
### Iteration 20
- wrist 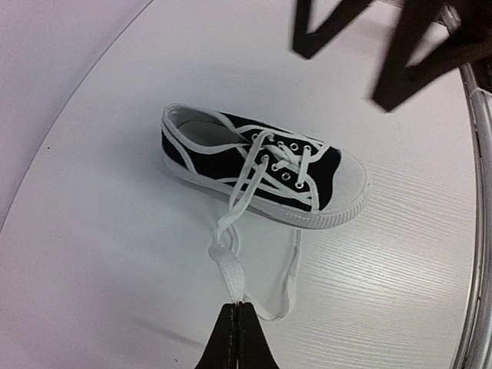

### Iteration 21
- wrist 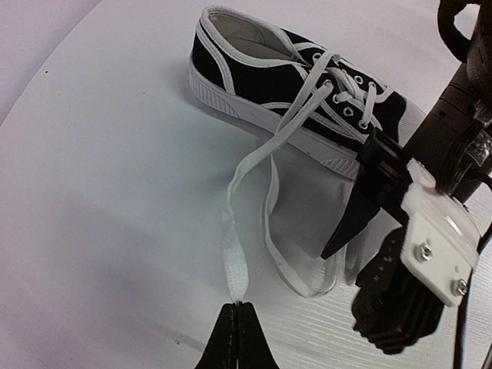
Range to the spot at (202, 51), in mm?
196

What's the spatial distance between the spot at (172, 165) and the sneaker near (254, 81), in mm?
105

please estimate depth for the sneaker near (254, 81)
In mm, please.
193

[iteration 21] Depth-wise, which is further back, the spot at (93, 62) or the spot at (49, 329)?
spot at (93, 62)

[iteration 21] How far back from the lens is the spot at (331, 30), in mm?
281

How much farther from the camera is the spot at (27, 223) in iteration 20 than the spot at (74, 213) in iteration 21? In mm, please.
95

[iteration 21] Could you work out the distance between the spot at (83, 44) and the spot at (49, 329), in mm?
370

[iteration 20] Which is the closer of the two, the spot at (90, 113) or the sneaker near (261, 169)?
sneaker near (261, 169)

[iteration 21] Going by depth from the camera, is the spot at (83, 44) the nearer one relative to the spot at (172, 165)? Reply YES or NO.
NO

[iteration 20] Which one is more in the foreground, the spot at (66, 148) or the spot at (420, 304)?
spot at (420, 304)

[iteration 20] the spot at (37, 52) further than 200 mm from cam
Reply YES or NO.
YES

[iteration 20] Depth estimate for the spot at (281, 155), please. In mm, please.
258

